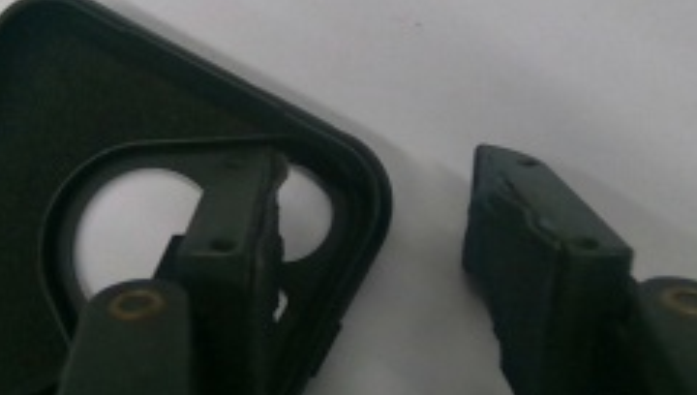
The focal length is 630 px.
point-to-point distance the spot at x=120, y=135–the spot at x=579, y=230 (cm) ... 8
the spot at x=242, y=225 distance from lens (cm) ... 8
the spot at x=535, y=7 z distance from camera (cm) ... 12
dist the spot at x=358, y=373 to the spot at x=640, y=274 (cm) ... 5
the spot at x=535, y=7 to the spot at x=242, y=225 dist (cm) ... 8
depth margin the spot at x=120, y=135 over the spot at x=227, y=381 (cm) ... 4
